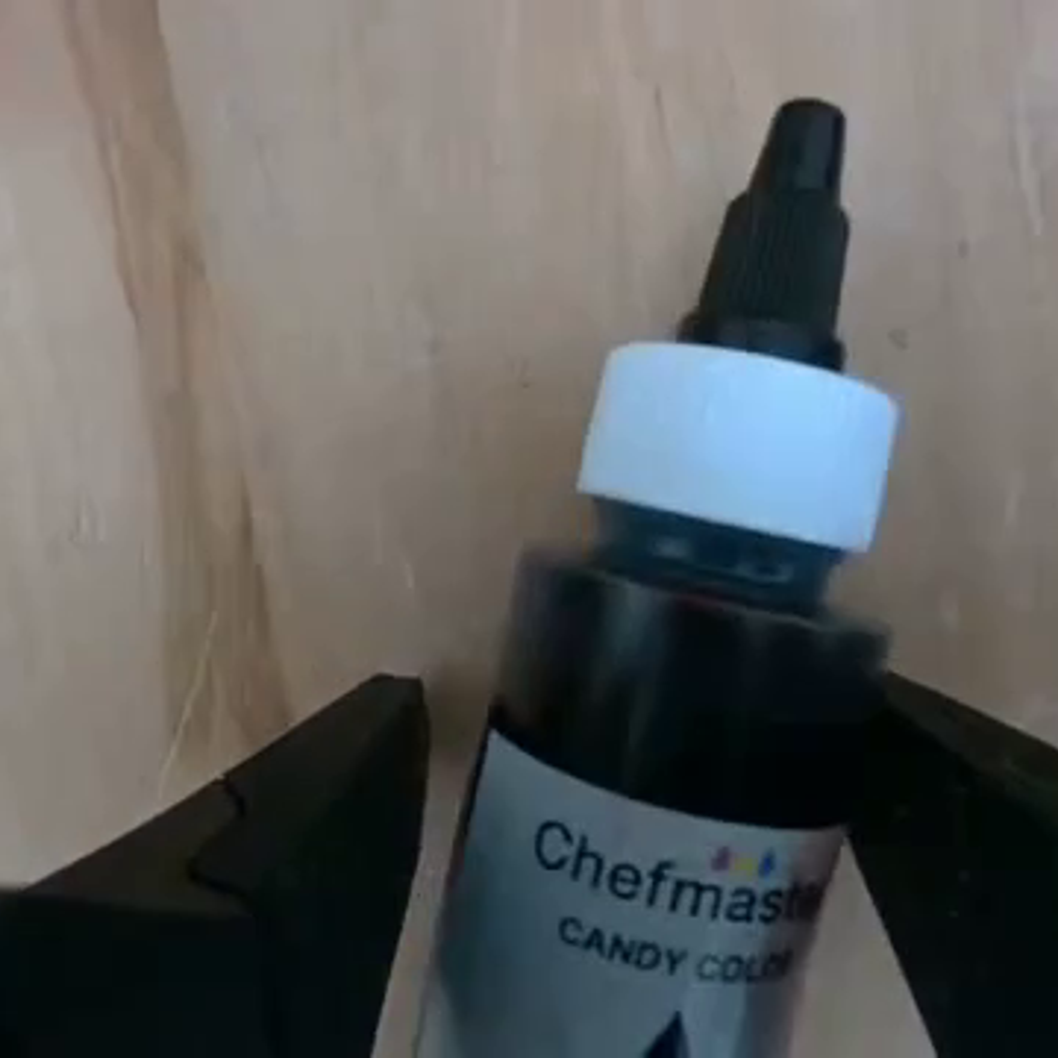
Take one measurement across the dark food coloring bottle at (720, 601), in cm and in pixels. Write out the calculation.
True span ≈ 3.1 cm
Endpoints: (528, 559), (884, 638)
Apparent span = √((884 − 528)² + (638 − 559)²) = 365 px
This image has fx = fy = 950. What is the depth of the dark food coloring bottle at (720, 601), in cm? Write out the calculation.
Depth = focal length × true span / apparent span = 950 × 3.1 / 365 = 8.1 cm
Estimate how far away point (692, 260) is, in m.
0.098
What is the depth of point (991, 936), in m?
0.075
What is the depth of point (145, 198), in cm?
9.7
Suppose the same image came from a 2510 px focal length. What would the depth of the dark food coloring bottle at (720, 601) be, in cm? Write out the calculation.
Depth = focal length × true span / apparent span = 2510 × 3.1 / 365 = 21.3 cm
